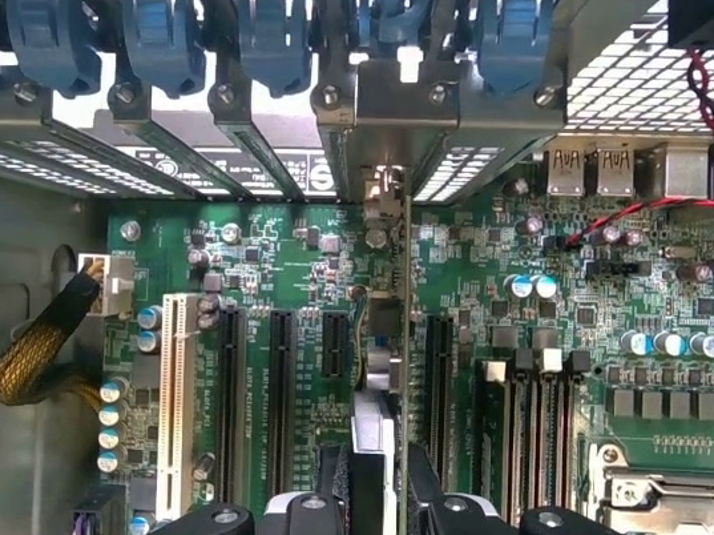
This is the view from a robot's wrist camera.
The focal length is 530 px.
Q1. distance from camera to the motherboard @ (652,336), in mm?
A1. ~210 mm

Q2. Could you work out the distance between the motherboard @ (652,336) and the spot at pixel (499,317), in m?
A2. ~0.060 m

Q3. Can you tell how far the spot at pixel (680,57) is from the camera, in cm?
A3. ~11.8 cm

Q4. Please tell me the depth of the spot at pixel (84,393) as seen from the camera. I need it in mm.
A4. ~203 mm

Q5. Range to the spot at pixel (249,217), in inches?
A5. ~8.3 in

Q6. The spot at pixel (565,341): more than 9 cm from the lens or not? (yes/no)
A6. Yes

